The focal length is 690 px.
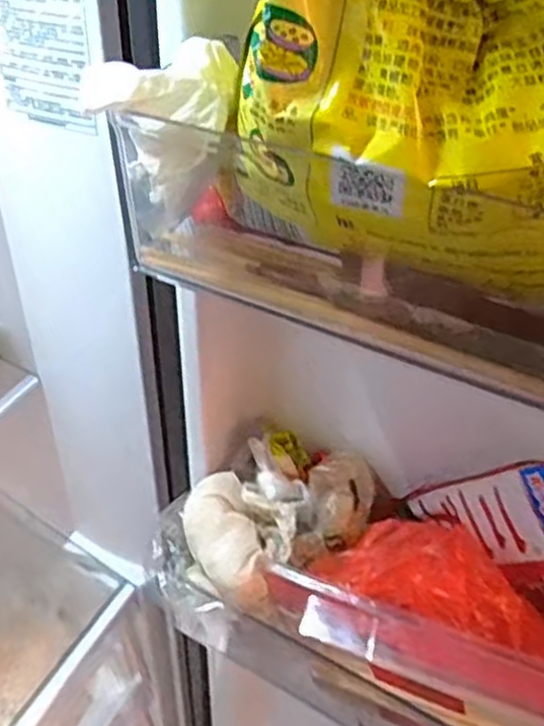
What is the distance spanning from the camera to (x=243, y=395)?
588mm

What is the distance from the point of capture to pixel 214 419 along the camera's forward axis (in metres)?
0.606

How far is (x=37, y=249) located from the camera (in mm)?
580

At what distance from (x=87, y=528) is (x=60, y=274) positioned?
0.402 m

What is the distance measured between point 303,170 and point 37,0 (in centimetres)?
26.9

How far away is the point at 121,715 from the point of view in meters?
1.193

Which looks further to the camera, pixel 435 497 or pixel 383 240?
pixel 435 497

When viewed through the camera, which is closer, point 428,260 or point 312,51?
point 312,51

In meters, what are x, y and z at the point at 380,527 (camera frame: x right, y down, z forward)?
(0.074, 0.110, 0.524)

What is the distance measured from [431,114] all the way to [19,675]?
2.932ft

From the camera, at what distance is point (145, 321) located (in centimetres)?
59.1

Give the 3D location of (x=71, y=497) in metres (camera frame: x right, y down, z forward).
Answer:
(-0.244, 0.156, 0.861)

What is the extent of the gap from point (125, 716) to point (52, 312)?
0.815 m

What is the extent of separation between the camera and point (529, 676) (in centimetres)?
46.0

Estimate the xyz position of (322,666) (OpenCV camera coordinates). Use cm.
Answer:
(3.1, 19.7, 51.6)

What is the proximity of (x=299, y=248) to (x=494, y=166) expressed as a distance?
128 millimetres

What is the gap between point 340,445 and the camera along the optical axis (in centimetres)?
57.1

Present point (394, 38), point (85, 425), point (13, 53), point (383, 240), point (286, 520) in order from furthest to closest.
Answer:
point (85, 425) > point (286, 520) > point (13, 53) > point (383, 240) > point (394, 38)

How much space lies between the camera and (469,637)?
0.466 metres

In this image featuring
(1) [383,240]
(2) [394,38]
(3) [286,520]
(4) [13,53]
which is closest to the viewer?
(2) [394,38]

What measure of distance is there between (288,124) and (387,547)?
1.072 ft

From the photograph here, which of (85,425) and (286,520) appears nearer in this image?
(286,520)

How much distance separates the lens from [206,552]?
0.526 metres
